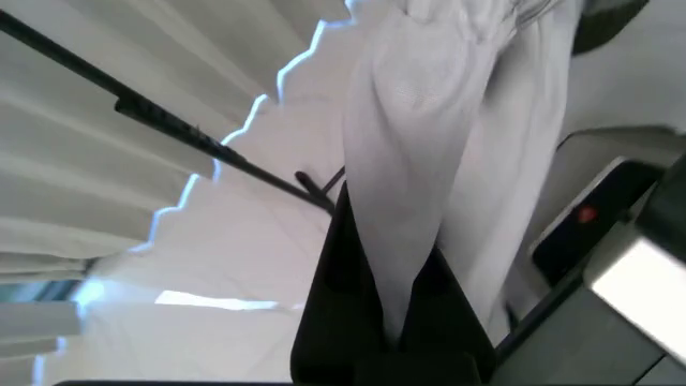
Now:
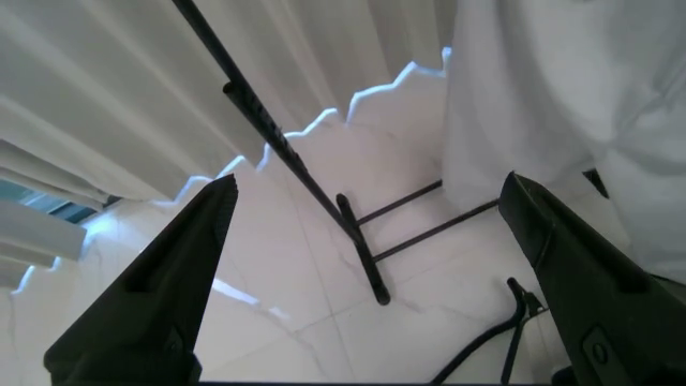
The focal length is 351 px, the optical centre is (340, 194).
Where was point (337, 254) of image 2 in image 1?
[316, 228]
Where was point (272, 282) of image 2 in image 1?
[268, 278]
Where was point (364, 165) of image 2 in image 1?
[312, 136]
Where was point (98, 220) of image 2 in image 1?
[83, 288]
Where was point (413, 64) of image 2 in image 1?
[322, 23]
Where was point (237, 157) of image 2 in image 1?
[191, 176]
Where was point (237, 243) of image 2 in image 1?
[222, 256]
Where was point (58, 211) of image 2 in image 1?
[43, 295]
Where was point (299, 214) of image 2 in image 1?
[269, 206]
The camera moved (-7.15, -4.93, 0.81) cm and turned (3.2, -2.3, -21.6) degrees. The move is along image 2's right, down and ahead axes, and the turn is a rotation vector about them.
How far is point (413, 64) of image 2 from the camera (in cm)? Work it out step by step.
In image 1: (322, 23)
Lens distortion: small
Corrected for the turn = (322, 23) rotated by (-3.2, 2.3, 21.6) degrees = (395, 54)
Disparity in x = 395 - 413 = -18 px
Pixels from centre = 395 - 340 = 55 px
Depth = (focal length × move right - pixels from centre × move ahead) / disparity = (351 × (-7.15) - 55 × 0.81) / (-18) = (-2509.65 - 44.55) / (-18) = -2554.2 / (-18) = 141.9 cm
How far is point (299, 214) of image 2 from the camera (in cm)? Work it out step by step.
In image 1: (269, 206)
Lens distortion: small
Corrected for the turn = (269, 206) rotated by (-3.2, 2.3, 21.6) degrees = (280, 201)
Disparity in x = 280 - 299 = -19 px
Pixels from centre = 280 - 340 = -60 px
Depth = (focal length × move right - pixels from centre × move ahead) / disparity = (351 × (-7.15) - (-60) × 0.81) / (-19) = (-2509.65 - (-48.6)) / (-19) = -2461.05 / (-19) = 129.5 cm
